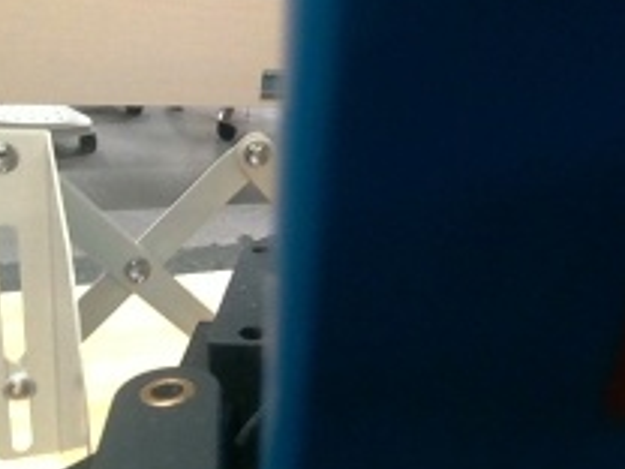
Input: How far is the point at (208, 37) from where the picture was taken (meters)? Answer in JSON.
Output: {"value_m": 1.42}
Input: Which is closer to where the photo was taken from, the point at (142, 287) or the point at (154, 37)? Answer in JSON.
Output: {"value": "point at (142, 287)"}
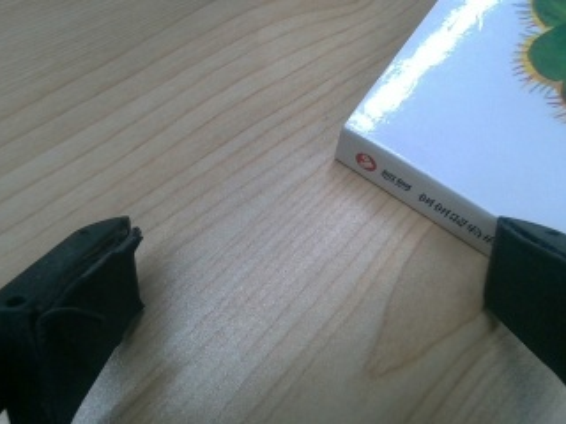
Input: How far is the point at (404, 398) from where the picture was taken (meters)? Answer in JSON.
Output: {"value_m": 0.09}
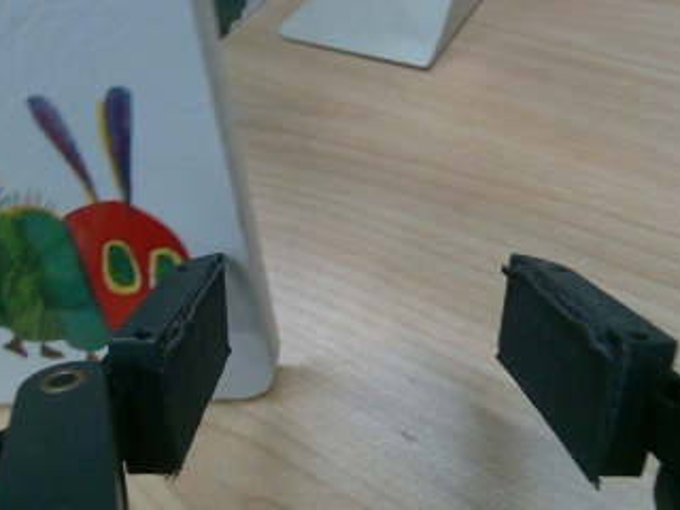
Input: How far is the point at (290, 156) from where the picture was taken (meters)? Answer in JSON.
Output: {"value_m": 0.18}
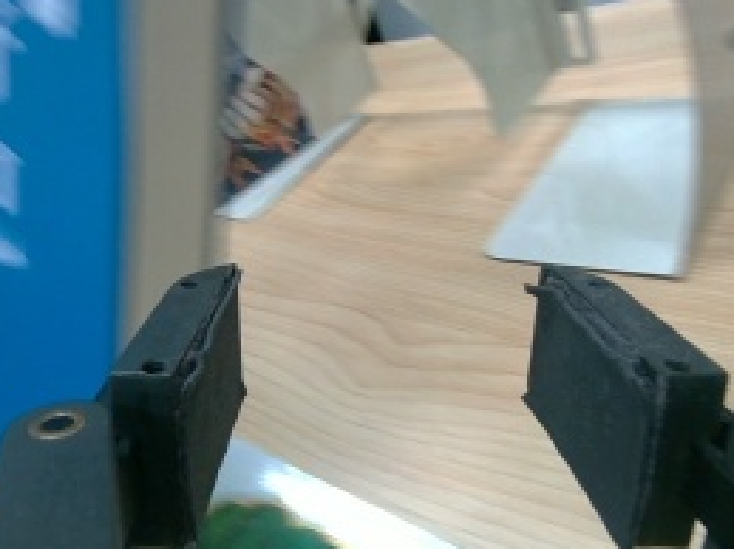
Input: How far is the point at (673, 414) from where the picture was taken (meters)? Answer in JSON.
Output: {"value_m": 0.07}
